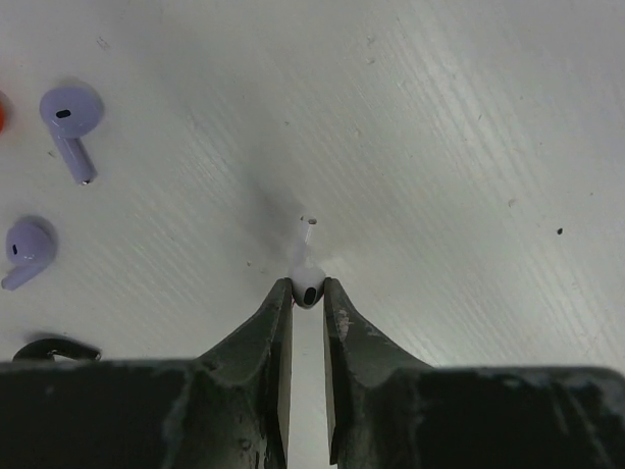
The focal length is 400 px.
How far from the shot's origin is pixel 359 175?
147mm

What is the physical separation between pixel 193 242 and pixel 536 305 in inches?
5.94

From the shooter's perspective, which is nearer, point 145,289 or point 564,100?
point 564,100

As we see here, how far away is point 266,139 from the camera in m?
0.140

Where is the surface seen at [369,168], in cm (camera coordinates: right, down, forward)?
(2.1, -2.4, 14.6)

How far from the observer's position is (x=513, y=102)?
0.137 m

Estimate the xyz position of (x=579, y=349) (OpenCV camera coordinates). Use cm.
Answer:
(12.8, 5.5, 18.8)

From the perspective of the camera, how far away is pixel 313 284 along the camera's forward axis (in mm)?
142

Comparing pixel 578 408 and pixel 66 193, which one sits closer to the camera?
pixel 578 408

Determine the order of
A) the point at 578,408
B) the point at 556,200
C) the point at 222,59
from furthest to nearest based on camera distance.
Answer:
the point at 556,200
the point at 222,59
the point at 578,408

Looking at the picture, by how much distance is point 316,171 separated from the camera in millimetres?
146

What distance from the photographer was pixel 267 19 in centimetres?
12.4

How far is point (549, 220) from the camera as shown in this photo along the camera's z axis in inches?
6.19

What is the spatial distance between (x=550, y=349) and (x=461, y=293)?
0.195 ft

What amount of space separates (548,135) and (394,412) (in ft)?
0.462

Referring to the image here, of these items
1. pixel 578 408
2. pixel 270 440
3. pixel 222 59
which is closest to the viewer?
pixel 578 408

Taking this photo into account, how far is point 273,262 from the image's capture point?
0.531 ft

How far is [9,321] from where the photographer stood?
17.1 centimetres

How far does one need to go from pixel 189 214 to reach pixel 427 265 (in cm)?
9.8

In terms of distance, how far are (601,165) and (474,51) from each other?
2.66 inches

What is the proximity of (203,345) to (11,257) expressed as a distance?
8.2cm

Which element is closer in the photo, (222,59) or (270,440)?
(270,440)

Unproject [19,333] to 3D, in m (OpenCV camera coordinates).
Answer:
(-0.129, 0.044, 0.174)
